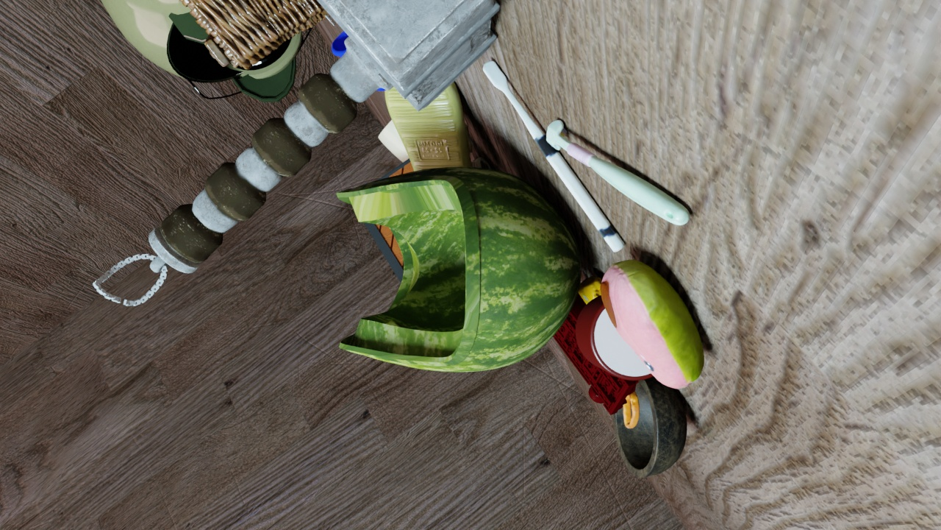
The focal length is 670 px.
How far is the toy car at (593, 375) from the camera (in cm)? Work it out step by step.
Opposite edges: (565, 318), (622, 405)
Physical size across the line of sight ≈ 11.9 cm
Apparent size = √((622 - 565)² + (405 - 318)²) = 104 px
Distance from the camera = focal length × physical size / apparent size = 670 × 11.9 / 104 = 76.7 cm
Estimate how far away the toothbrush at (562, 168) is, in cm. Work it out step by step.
Opposite edges: (486, 62), (621, 250)
Physical size across the line of sight ≈ 18.8 cm
Apparent size = √((621 - 486)² + (250 - 62)²) = 231 px
Distance from the camera = focal length × physical size / apparent size = 670 × 18.8 / 231 = 54.5 cm
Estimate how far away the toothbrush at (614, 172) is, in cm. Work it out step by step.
Opposite edges: (547, 127), (686, 222)
Physical size across the line of sight ≈ 10.8 cm
Apparent size = √((686 - 547)² + (222 - 127)²) = 168 px
Distance from the camera = focal length × physical size / apparent size = 670 × 10.8 / 168 = 43.1 cm
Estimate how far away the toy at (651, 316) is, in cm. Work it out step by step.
Opposite edges: (610, 267), (699, 377)
Physical size across the line of sight ≈ 10.7 cm
Apparent size = √((699 - 610)² + (377 - 267)²) = 141 px
Distance from the camera = focal length × physical size / apparent size = 670 × 10.7 / 141 = 50.8 cm
